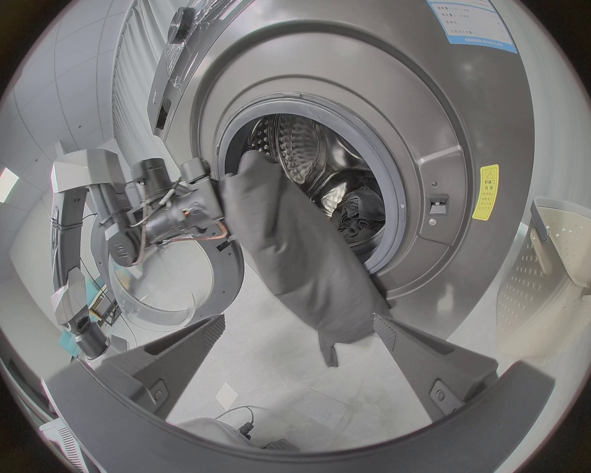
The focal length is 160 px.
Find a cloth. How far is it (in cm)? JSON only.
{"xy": [302, 258], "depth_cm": 20.1}
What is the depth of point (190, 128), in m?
0.22
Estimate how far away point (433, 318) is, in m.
0.22
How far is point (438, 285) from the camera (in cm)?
17.6
